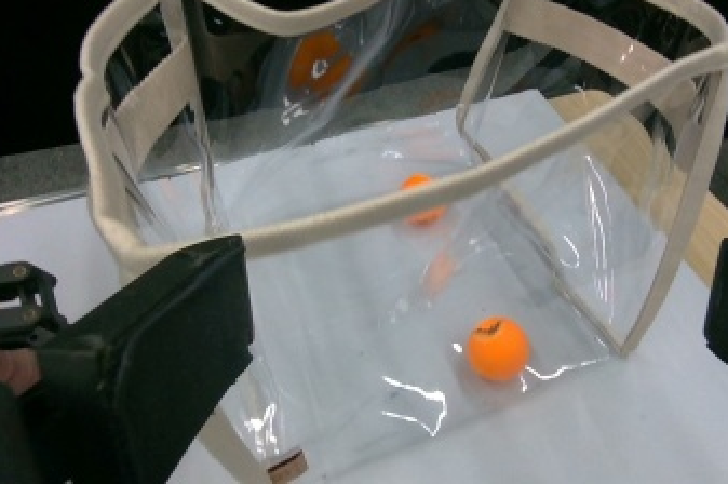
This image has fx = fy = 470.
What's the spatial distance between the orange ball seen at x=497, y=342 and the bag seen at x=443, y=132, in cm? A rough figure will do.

roughly 23 centimeters

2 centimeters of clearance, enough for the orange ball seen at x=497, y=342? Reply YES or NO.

NO

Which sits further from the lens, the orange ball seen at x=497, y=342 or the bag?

the bag

